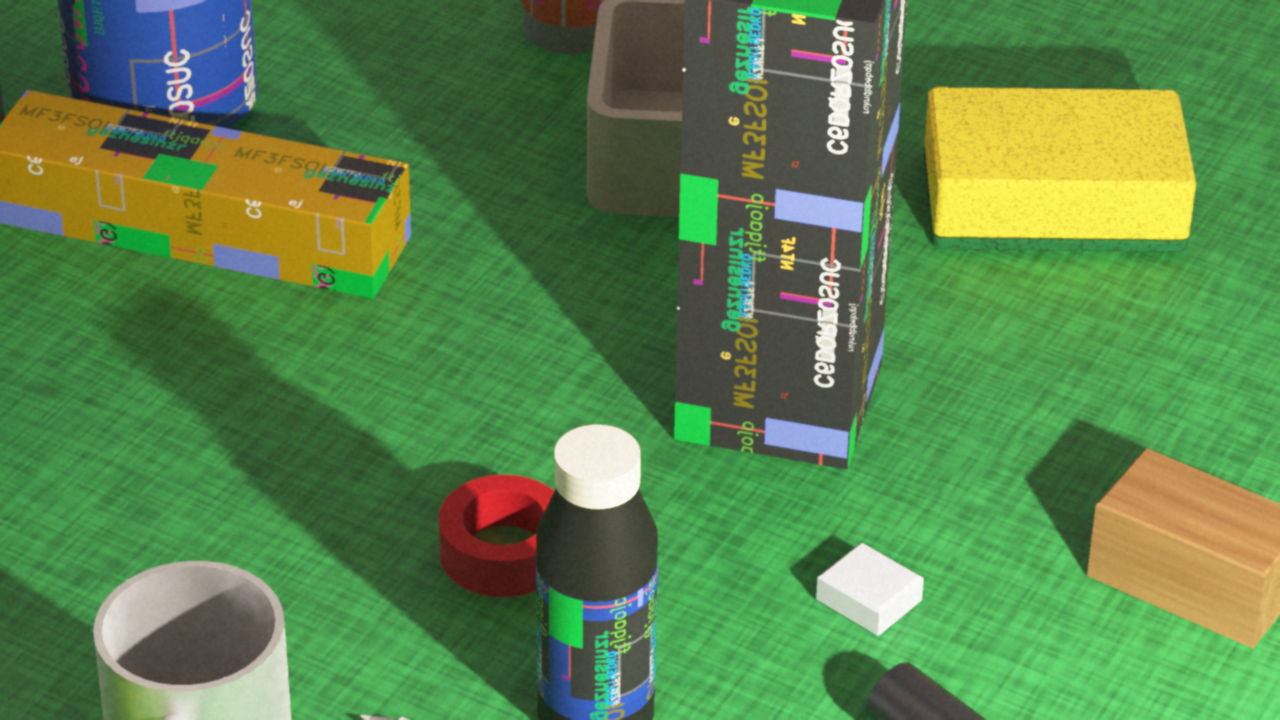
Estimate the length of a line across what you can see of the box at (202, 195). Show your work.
True span ≈ 6.0 cm
Edges: (189, 261), (216, 127)
Apparent span = √((216 − 189)² + (261 − 127)²) = 137 px
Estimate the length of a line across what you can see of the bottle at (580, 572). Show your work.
True span ≈ 4.3 cm
Edges: (536, 572), (657, 572)
Apparent span = 657 − 536 = 121 px
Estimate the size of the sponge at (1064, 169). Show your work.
True span ≈ 11.5 cm
Edges: (925, 168), (1192, 171)
Apparent span = √((1192 − 925)² + (171 − 168)²) = 267 px
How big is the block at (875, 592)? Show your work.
True span ≈ 3.3 cm
Edges: (832, 567), (907, 611)
Apparent span = √((907 − 832)² + (611 − 567)²) = 87 px
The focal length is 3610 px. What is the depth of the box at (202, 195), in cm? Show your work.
Depth = focal length × true span / apparent span = 3610 × 6.0 / 137 = 158.1 cm
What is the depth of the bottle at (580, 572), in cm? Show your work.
Depth = focal length × true span / apparent span = 3610 × 4.3 / 121 = 128.3 cm
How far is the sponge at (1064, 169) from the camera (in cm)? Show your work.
Depth = focal length × true span / apparent span = 3610 × 11.5 / 267 = 155.5 cm
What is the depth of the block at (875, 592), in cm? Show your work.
Depth = focal length × true span / apparent span = 3610 × 3.3 / 87 = 136.9 cm
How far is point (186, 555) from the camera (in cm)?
141.1
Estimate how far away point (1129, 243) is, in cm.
156.6
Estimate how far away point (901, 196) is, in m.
1.599
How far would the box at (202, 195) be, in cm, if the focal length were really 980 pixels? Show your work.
Depth = focal length × true span / apparent span = 980 × 6.0 / 137 = 42.9 cm
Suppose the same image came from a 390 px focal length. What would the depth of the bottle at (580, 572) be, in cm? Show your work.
Depth = focal length × true span / apparent span = 390 × 4.3 / 121 = 13.9 cm
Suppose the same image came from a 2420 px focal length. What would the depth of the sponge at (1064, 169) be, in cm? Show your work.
Depth = focal length × true span / apparent span = 2420 × 11.5 / 267 = 104.2 cm
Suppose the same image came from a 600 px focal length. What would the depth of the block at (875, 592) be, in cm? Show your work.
Depth = focal length × true span / apparent span = 600 × 3.3 / 87 = 22.8 cm
